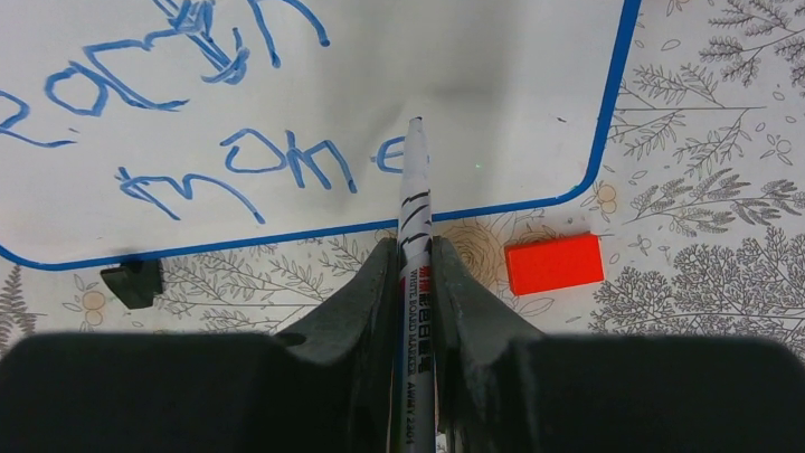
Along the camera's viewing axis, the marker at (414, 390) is 10.5 centimetres out.
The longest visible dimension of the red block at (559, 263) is 5.1 centimetres.
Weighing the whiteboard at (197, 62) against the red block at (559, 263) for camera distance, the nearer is the whiteboard.
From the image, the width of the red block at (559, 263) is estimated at 2.6 centimetres.
